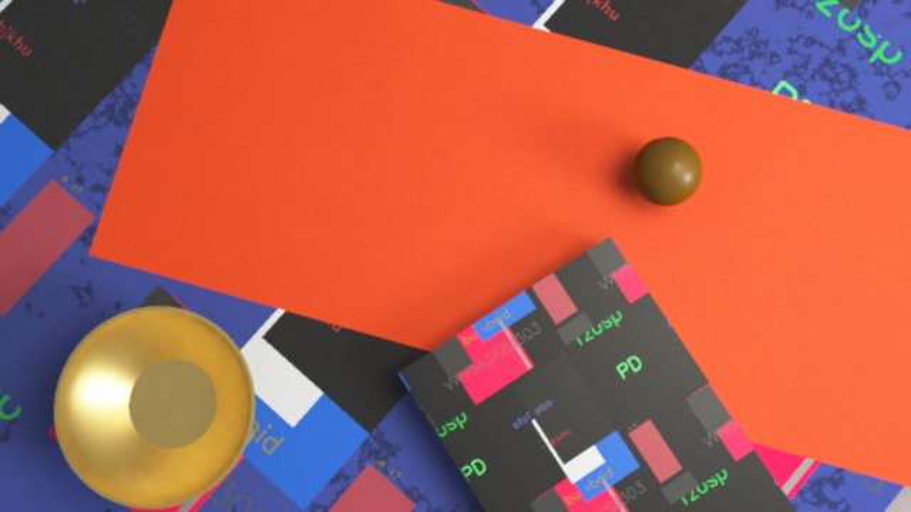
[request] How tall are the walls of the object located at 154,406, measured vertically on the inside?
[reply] 1.2 inches
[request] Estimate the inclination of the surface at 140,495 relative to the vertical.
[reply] 29°
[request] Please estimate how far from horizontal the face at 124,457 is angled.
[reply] 45°
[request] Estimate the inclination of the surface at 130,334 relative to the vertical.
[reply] 39°
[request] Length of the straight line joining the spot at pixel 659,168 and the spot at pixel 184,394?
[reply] 11.6 inches
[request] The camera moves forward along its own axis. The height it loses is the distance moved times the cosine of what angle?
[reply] 7°
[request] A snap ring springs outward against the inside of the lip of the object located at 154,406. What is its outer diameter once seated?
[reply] 4.0 inches
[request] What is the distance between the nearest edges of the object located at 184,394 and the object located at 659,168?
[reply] 9.3 inches
